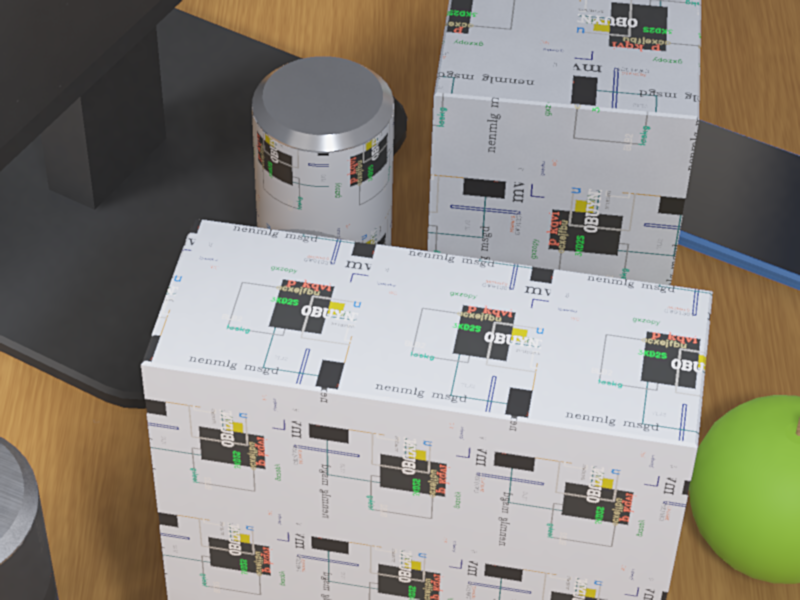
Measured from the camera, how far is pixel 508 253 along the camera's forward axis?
2.387 ft

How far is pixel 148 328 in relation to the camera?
823 millimetres

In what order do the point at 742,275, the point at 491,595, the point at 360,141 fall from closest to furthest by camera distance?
the point at 491,595 < the point at 360,141 < the point at 742,275

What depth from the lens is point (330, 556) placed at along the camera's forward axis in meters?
0.601

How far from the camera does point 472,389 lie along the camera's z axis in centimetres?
54.6

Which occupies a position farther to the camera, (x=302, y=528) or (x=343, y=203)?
(x=343, y=203)

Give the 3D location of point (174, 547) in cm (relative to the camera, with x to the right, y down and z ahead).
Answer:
(-7.0, 7.7, 61.2)

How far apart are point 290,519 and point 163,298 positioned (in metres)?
0.262

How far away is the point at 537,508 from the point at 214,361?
101 mm

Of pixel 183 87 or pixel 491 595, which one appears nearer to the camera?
pixel 491 595

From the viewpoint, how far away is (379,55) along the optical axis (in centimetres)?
96.3

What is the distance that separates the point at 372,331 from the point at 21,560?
0.475 ft

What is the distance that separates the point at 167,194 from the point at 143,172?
0.060ft

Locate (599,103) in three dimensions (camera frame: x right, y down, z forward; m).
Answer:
(0.068, -0.067, 0.674)

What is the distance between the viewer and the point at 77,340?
0.818 meters

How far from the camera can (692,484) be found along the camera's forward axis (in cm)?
73.9

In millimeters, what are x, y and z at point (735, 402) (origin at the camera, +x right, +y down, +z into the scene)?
(138, 42, 815)

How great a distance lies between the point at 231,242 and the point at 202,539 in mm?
94

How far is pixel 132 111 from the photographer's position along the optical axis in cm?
86.7

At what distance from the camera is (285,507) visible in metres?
0.587

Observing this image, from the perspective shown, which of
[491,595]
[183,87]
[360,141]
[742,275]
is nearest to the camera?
[491,595]

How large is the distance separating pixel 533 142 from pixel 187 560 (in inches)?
7.48

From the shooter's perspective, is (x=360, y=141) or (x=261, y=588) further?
(x=360, y=141)
